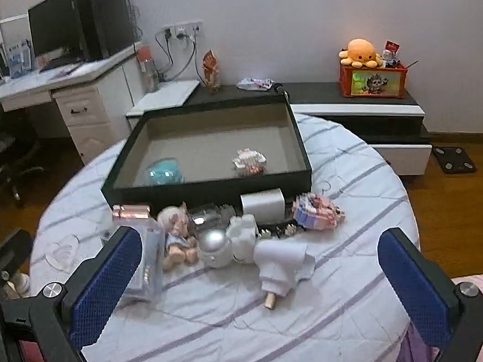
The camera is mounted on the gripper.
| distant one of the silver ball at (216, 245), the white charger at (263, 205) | the white charger |
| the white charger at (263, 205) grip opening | 5.0 centimetres |
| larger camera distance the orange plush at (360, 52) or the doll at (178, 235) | the orange plush |
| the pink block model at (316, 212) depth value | 30.7 centimetres |
